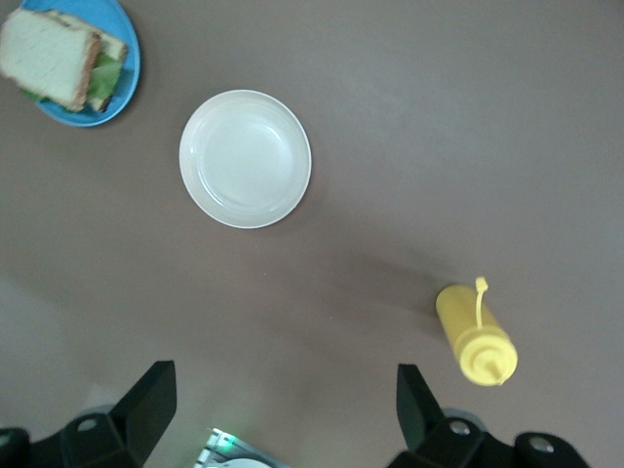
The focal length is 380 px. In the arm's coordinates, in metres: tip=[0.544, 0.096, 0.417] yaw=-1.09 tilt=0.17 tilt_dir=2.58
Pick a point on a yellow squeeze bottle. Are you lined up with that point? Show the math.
Yellow squeeze bottle: pixel (486, 355)
Going straight down, the gripper lands at: (344, 220)
Error right in the picture ≈ 0.165 m
Error up in the picture ≈ -0.121 m
Picture right, in the arm's axes = (cos(yaw), sin(yaw)) = (cos(-1.09), sin(-1.09)) = (0.462, -0.887)
Picture up, in the arm's axes = (-sin(yaw), cos(yaw)) = (0.887, 0.462)
Move = error right × picture right + error up × picture up = 0.165 × (0.462, -0.887) + (-0.121) × (0.887, 0.462) = (-0.031, -0.202) m
Target = tip + move = (0.544, 0.096) + (-0.031, -0.202) = (0.513, -0.106) m
Distance to move = √((-0.031)² + (-0.202)²) = 0.204 m
Lined up (within 0.02 m)? 0.204 ≥ 0.02, so no
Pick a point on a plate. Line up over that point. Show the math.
Plate: pixel (246, 155)
Going straight down, the gripper lands at: (344, 220)
Error right in the picture ≈ -0.147 m
Error up in the picture ≈ 0.098 m
Picture right, in the arm's axes = (cos(yaw), sin(yaw)) = (cos(-1.09), sin(-1.09)) = (0.462, -0.887)
Picture up, in the arm's axes = (-sin(yaw), cos(yaw)) = (0.887, 0.462)
Move = error right × picture right + error up × picture up = -0.147 × (0.462, -0.887) + 0.098 × (0.887, 0.462) = (0.019, 0.176) m
Target = tip + move = (0.544, 0.096) + (0.019, 0.176) = (0.563, 0.272) m
Distance to move = √(0.019² + 0.176²) = 0.177 m
Lined up to begin with (within 0.02 m)? 0.177 ≥ 0.02, so no
